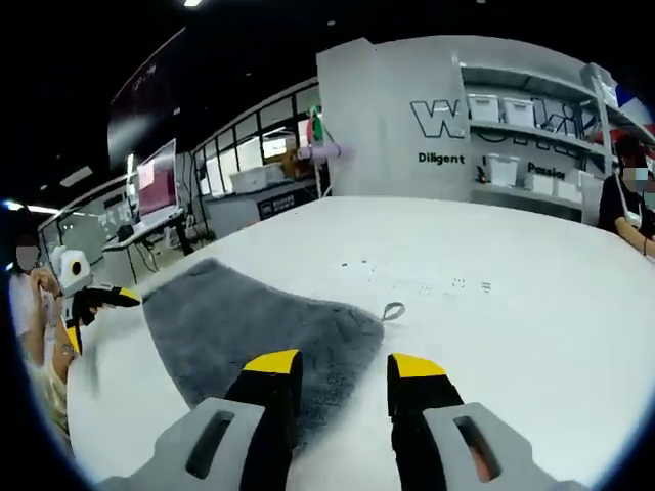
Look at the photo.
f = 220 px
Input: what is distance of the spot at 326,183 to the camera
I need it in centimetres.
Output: 264.8cm
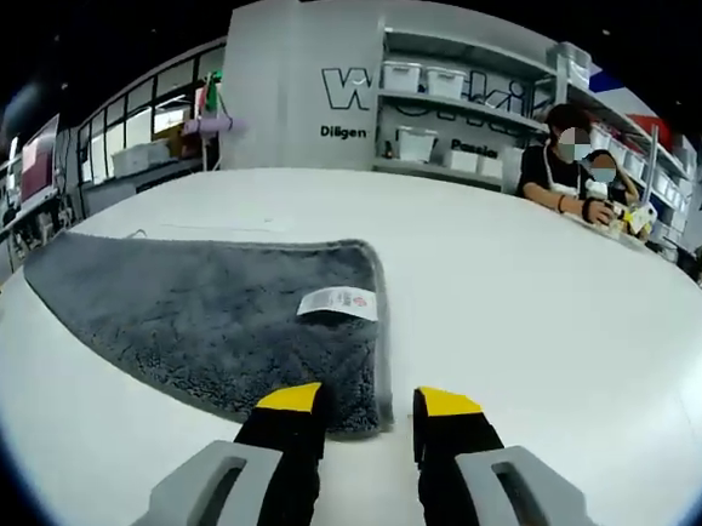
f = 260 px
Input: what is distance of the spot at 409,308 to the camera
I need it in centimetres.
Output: 19.5cm
